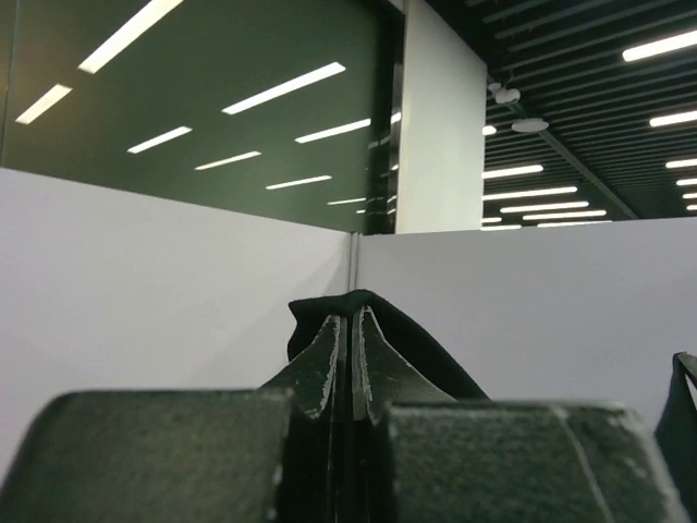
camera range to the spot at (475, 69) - 170.2 centimeters
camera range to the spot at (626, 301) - 78.5 centimeters
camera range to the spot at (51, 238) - 57.6 centimeters
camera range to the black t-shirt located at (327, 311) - 14.3 centimeters
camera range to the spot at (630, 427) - 3.2 centimeters
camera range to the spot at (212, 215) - 78.1 centimeters
